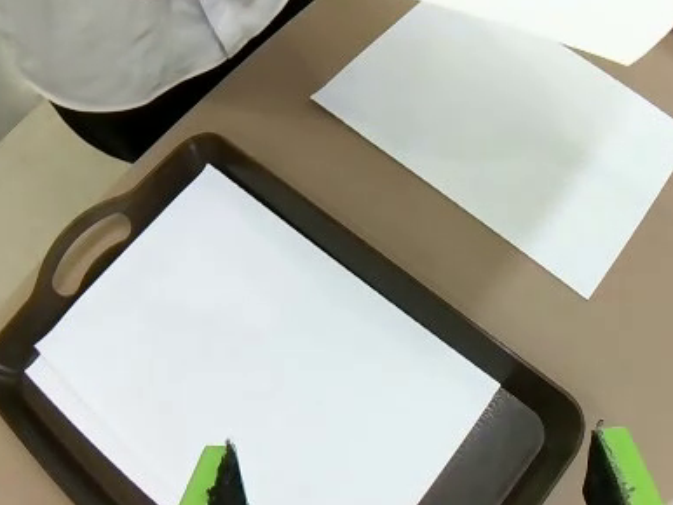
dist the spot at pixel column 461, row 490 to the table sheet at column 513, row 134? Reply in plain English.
Approximately 0.303 m.
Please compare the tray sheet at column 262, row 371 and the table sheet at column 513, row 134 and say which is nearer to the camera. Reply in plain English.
The tray sheet is closest.
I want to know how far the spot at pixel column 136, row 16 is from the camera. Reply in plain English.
Estimated at 0.540 m.
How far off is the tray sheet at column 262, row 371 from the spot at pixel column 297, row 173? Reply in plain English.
Looks like 0.170 m.
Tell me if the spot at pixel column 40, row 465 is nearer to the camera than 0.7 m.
yes
